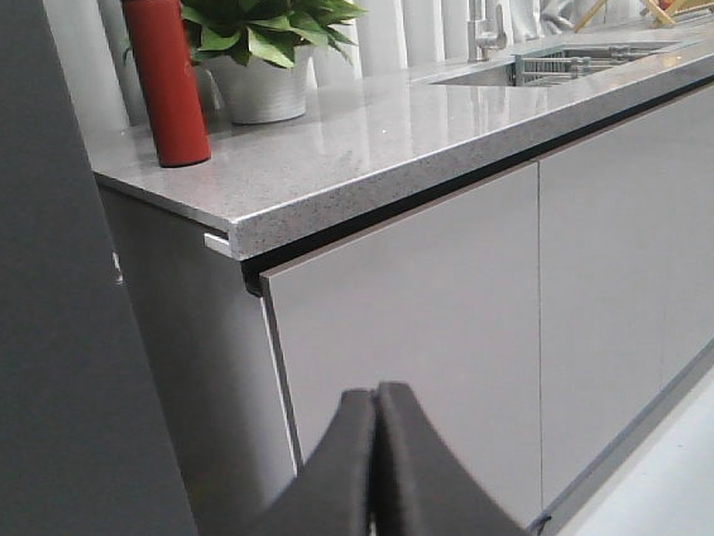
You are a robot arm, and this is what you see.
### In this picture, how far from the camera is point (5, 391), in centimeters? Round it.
52 cm

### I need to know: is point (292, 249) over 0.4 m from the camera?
Yes

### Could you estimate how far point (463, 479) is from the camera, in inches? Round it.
3 in

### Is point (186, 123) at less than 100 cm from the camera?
Yes

